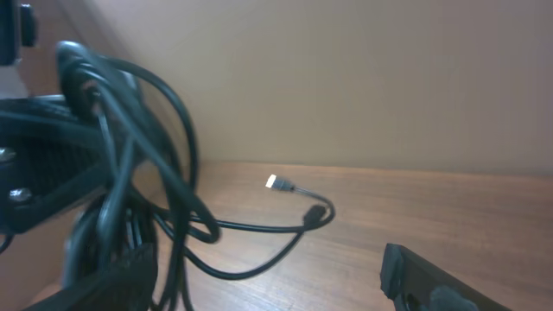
nearer the camera, the point at x=483, y=278 or the point at x=344, y=221 = The point at x=483, y=278.
camera-to-point at x=446, y=123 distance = 54.1 centimetres.
farther from camera (the point at x=479, y=206 vs the point at x=298, y=67) = The point at x=298, y=67.
the point at x=504, y=23 vs the point at x=448, y=185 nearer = The point at x=504, y=23.
